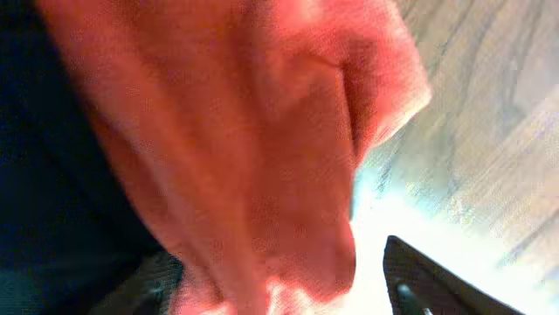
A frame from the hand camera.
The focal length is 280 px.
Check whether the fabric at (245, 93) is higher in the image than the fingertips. Yep.
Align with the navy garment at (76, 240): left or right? Left, no doubt.
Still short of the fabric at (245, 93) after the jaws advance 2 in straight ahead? nope
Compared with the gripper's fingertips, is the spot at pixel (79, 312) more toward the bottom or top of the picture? The spot at pixel (79, 312) is nearer the bottom of the picture than the gripper's fingertips.
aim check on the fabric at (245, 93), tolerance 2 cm nope
